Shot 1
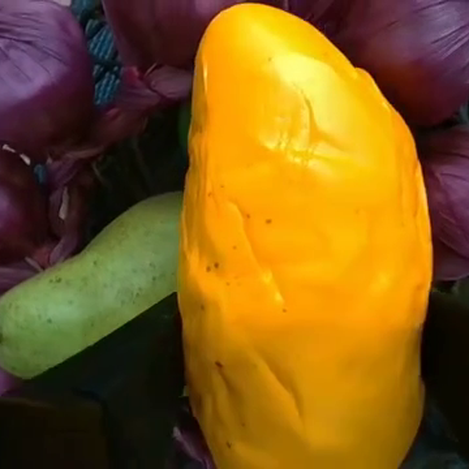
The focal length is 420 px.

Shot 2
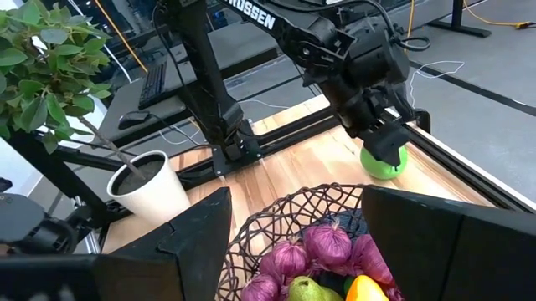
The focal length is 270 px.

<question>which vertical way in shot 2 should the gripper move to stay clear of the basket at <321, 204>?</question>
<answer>Up.</answer>
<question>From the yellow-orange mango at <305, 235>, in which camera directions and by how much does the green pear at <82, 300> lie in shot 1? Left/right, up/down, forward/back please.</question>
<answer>Left: 5.6 cm / down: 1.8 cm / forward: 3.7 cm.</answer>
